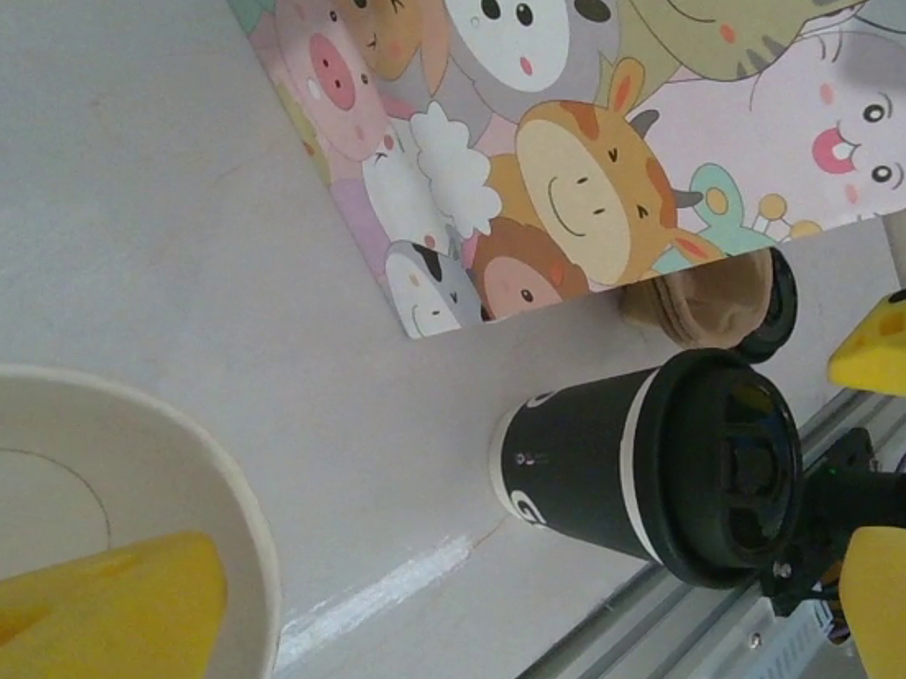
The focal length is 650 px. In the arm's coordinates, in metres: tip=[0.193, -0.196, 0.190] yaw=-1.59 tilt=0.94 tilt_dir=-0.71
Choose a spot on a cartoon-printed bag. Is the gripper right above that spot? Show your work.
Cartoon-printed bag: at (544, 117)
Spot straight below the gripper: (200, 510)
Offset right in the picture ≈ 0.043 m
Offset up in the picture ≈ 0.107 m
Picture right, in the arm's axes = (cos(yaw), sin(yaw)) = (cos(-1.59), sin(-1.59)) = (-0.019, -1.000)
Picture up, in the arm's axes = (-sin(yaw), cos(yaw)) = (1.000, -0.019)
Move = offset right * picture right + offset up * picture up = 0.043 * (-0.019, -1.000) + 0.107 * (1.000, -0.019) = (0.106, -0.045) m
Target = tip + move = (0.193, -0.196) + (0.106, -0.045) = (0.299, -0.241) m
Length of the move = sqrt(0.106^2 + (-0.045)^2) = 0.115 m
Lined up (within 0.02 m)? 0.115 >= 0.02, so no
